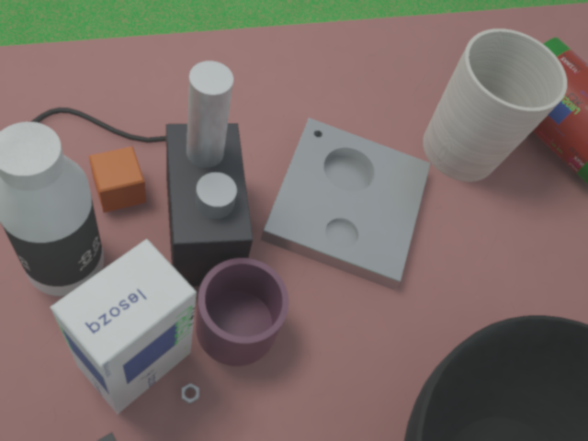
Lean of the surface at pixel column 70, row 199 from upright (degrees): 23°
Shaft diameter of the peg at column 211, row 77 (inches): 0.9 inches
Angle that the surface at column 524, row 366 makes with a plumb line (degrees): 34°
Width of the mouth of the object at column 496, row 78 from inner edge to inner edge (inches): 2.6 inches
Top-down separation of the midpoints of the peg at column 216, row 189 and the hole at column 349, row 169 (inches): 4.5 inches
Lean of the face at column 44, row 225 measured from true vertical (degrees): 23°
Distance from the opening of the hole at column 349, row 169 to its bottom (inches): 0.4 inches
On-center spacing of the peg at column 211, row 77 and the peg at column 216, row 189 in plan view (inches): 1.4 inches
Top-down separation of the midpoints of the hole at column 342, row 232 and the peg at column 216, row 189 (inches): 3.5 inches
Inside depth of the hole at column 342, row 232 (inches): 0.2 inches
